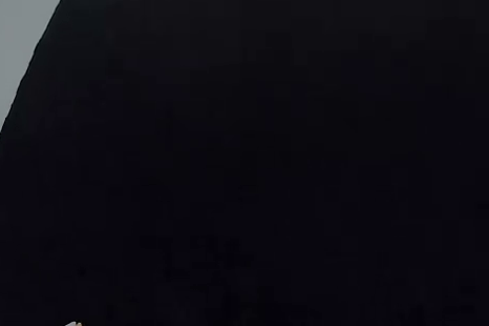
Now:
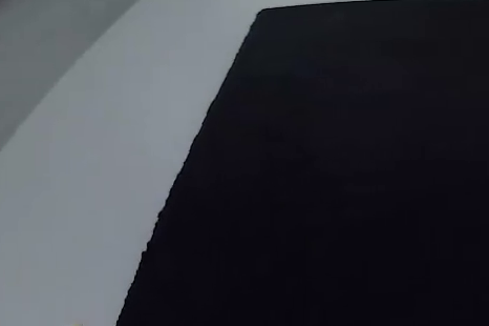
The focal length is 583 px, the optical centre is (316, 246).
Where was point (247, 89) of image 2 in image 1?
[73, 23]
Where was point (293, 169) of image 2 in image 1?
[119, 99]
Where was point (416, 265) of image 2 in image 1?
[255, 189]
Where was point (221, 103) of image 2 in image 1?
[48, 40]
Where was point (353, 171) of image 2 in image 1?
[181, 95]
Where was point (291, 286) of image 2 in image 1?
[124, 224]
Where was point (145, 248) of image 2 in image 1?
out of view
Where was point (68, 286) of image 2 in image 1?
out of view
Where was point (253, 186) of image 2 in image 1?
[79, 121]
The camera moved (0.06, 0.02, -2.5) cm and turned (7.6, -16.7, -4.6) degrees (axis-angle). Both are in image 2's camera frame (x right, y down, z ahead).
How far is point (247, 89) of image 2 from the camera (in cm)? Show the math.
In image 1: (73, 23)
Lens distortion: too large to triangulate
Estimated depth ≈ 48.5 cm
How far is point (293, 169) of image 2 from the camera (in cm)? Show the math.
In image 1: (119, 99)
Lens distortion: too large to triangulate
Estimated depth ≈ 38.8 cm
